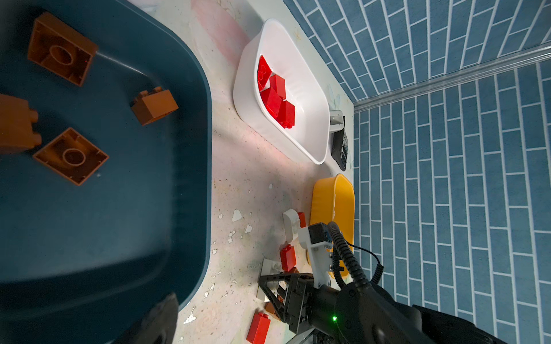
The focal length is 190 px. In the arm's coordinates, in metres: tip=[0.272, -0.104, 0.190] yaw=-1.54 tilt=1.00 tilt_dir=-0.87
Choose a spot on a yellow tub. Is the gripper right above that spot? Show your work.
Yellow tub: pixel (324, 210)
Where the gripper would land: (137, 249)
Error right in the image ≈ 0.375 m
Error up in the image ≈ 0.029 m
Image right, in the arm's axes = (cos(yaw), sin(yaw)) = (cos(-1.54), sin(-1.54)) = (0.031, -1.000)
Image up, in the arm's axes = (-sin(yaw), cos(yaw)) = (1.000, 0.031)
Move = error right × image right + error up × image up = 0.375 × (0.031, -1.000) + 0.029 × (1.000, 0.031) = (0.041, -0.374) m
Goal = tip + move = (0.272, -0.104) + (0.041, -0.374) = (0.313, -0.478) m
Distance to move = √(0.041² + (-0.374)²) = 0.376 m
Lined up (within 0.02 m)? 0.376 ≥ 0.02, so no
